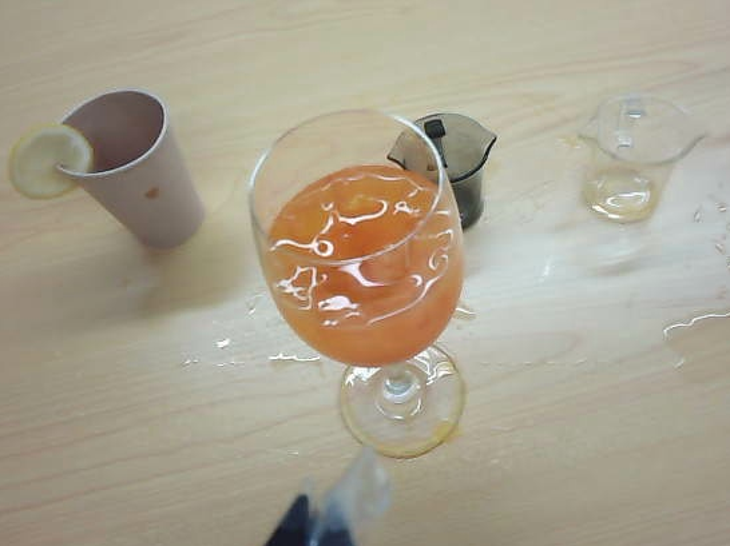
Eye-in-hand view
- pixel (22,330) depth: 43cm
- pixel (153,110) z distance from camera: 40cm
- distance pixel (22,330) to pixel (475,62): 40cm
